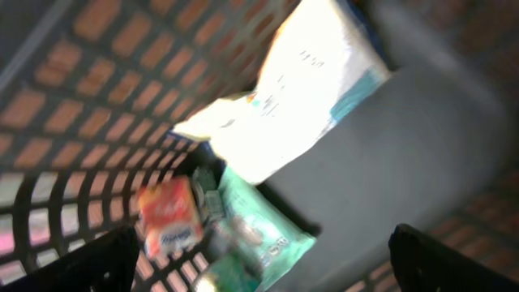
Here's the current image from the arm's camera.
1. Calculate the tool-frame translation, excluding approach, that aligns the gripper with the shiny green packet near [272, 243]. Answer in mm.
right 12 mm / down 147 mm
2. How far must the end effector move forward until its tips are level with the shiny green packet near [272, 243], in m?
0.138 m
